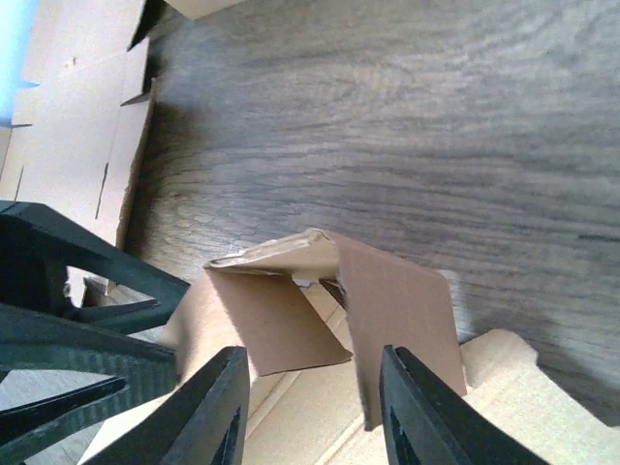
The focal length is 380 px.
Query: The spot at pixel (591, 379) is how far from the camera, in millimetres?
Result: 139 mm.
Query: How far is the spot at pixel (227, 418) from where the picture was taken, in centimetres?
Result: 7.2 cm.
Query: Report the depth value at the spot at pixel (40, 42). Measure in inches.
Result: 22.0 in.
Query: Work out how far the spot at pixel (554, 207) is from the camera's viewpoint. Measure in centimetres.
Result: 15.4 cm.
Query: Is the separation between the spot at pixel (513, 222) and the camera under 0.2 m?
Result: Yep.
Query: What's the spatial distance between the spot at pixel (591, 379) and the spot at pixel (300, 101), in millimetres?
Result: 209 mm.
